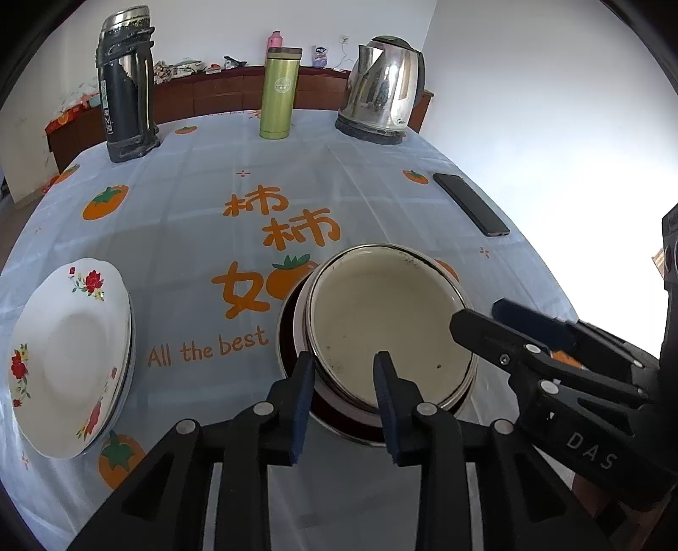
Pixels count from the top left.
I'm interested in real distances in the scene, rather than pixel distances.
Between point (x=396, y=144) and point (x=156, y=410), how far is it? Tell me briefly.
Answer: Best guess: 60.2cm.
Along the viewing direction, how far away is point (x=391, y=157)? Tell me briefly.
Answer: Approximately 44.3cm.
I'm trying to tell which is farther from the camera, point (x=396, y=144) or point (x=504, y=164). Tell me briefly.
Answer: Point (x=504, y=164), I'd say.
